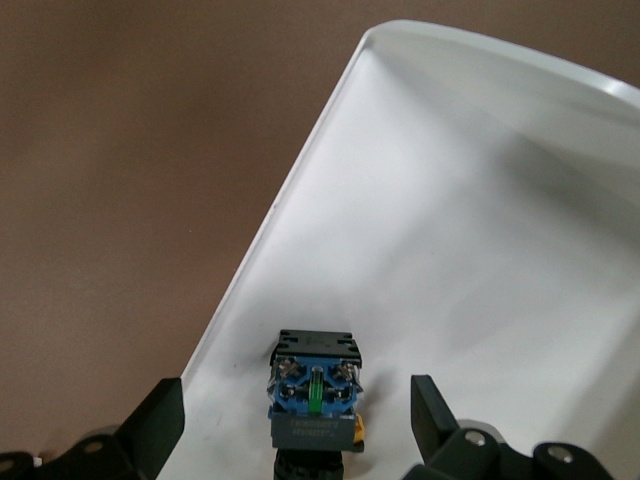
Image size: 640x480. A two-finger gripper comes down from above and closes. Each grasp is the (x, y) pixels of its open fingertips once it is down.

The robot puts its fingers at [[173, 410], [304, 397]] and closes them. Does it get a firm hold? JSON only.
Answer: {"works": false, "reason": "finger_hits_object"}

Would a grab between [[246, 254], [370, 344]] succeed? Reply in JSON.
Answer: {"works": false, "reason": "slips"}

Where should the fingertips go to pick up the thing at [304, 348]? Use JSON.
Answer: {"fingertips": [[244, 378], [379, 379]]}

